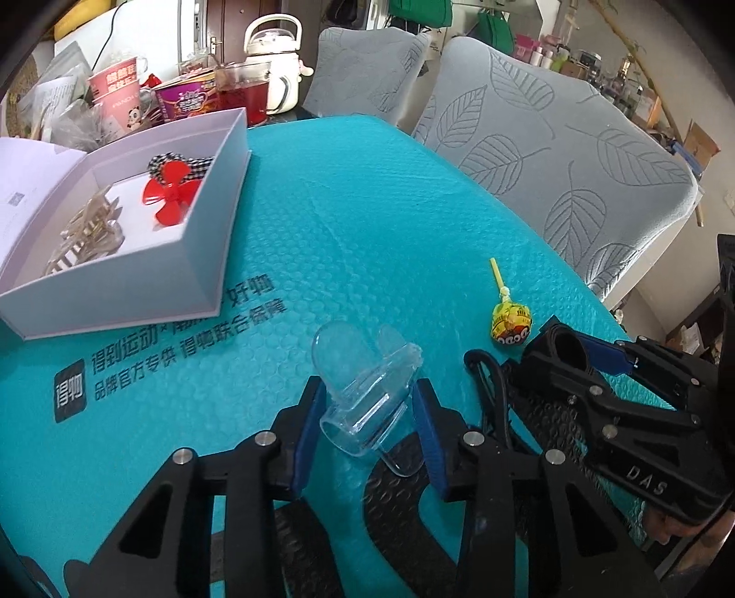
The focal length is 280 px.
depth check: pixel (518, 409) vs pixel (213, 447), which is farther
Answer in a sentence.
When pixel (518, 409) and pixel (213, 447) are compared by camera distance, the farther is pixel (518, 409).
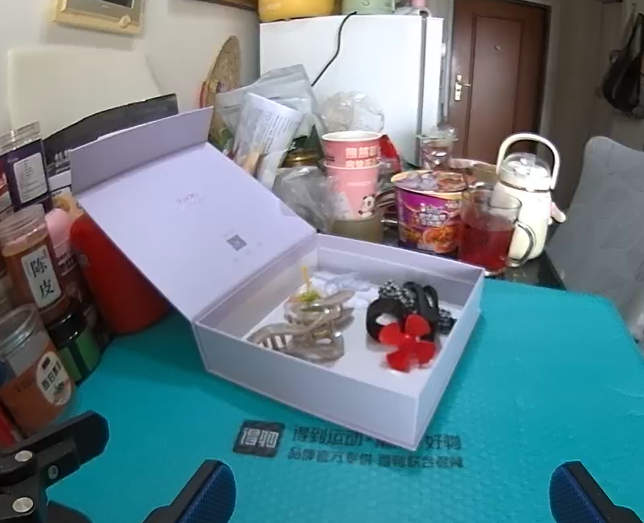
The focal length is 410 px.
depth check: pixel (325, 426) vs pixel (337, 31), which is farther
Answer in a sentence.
When pixel (325, 426) and pixel (337, 31) are compared by camera distance, the farther is pixel (337, 31).
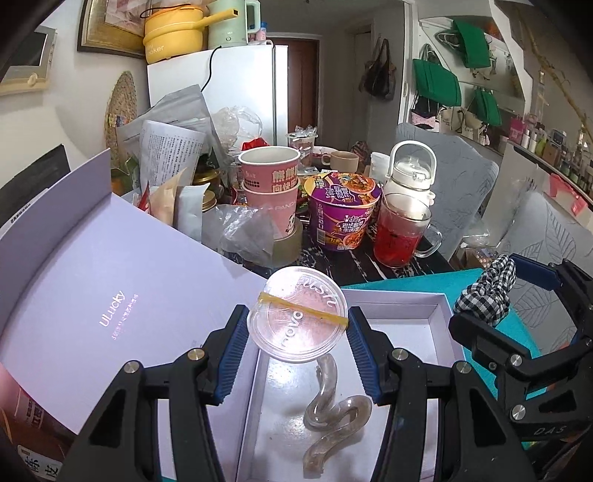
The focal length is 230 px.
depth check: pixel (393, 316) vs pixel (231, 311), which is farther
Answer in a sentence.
When pixel (393, 316) and pixel (231, 311) are compared by camera distance, the farther is pixel (393, 316).
